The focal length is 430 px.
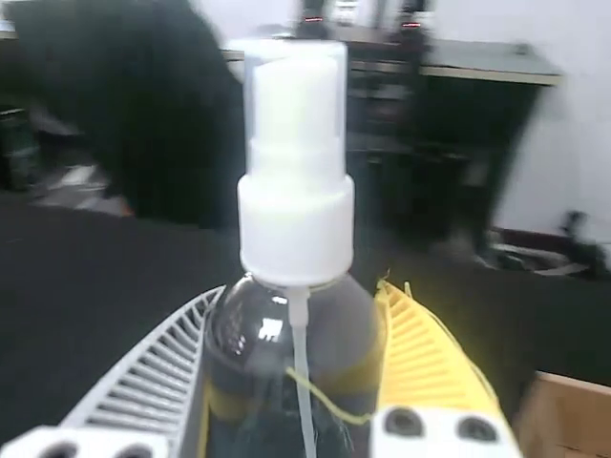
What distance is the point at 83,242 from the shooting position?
0.431 metres

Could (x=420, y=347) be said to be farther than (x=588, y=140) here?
No

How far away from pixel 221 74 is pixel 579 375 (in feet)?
2.345

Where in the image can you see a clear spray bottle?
(259,335)

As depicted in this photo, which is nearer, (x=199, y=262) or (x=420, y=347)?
(x=420, y=347)

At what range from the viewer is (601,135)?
1.500 m

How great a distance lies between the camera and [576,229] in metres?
1.665

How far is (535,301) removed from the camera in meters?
0.387

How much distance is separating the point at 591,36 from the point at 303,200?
5.699ft

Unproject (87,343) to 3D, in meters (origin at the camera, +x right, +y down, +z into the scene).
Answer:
(-0.154, 0.088, 0.321)

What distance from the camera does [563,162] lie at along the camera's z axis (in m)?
1.590

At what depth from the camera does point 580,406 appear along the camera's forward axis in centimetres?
24.8

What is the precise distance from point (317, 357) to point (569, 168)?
1.816 metres

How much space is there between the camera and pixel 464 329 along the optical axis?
1.159 feet

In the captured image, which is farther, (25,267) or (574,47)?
(574,47)

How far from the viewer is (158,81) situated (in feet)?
2.263

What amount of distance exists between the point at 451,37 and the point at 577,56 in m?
0.414

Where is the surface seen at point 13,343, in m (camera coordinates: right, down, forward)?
(-0.208, 0.088, 0.320)
